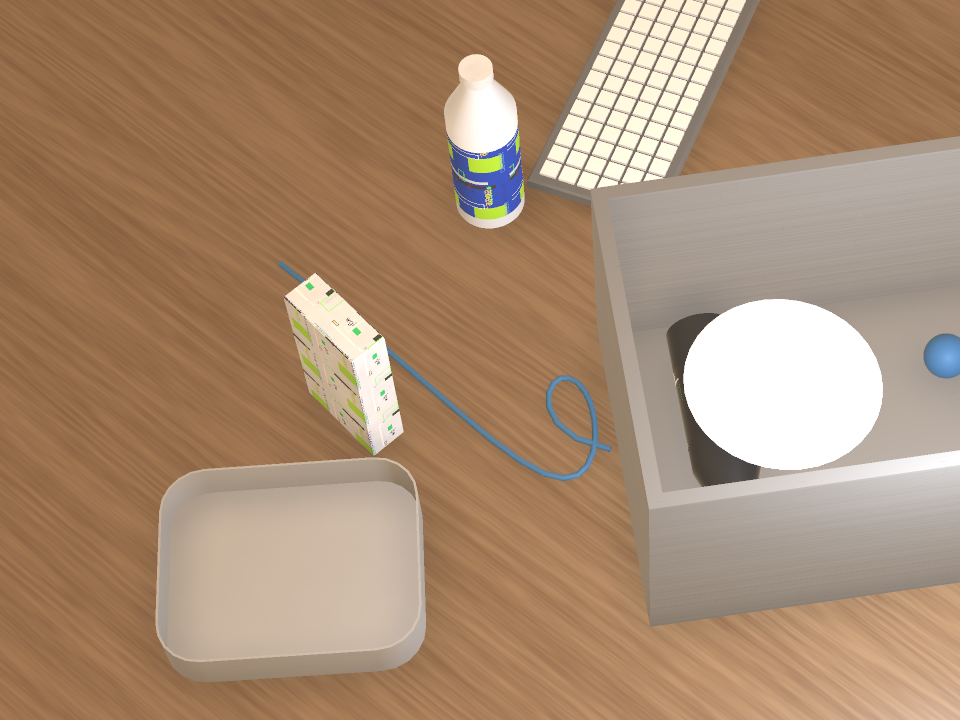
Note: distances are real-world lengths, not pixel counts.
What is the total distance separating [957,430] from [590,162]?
429 mm

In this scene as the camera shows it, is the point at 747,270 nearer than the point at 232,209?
Yes

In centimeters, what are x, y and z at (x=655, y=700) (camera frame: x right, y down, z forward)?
(14.5, 28.2, 185.9)

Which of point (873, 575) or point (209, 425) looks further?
point (209, 425)

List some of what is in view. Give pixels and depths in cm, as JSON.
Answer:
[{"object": "tray", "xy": [291, 570], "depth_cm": 193.9}, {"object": "plate", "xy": [783, 384], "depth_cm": 192.9}]

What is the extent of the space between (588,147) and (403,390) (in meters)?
0.304

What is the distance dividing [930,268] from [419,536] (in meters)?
0.520

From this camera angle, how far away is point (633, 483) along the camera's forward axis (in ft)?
6.046

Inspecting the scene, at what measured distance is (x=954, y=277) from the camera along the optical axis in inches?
79.75

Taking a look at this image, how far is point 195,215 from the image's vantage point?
2140mm

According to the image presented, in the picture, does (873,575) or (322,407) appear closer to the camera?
(873,575)

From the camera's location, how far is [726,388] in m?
1.928

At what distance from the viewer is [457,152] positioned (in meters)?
2.020

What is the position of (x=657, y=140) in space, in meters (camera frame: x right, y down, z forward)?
(0.168, -0.208, 2.130)

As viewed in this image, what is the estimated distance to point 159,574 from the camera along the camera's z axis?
190.1 cm

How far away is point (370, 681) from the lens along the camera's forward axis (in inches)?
74.20

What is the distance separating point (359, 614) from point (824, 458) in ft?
1.362

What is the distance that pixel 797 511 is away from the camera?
1738 millimetres
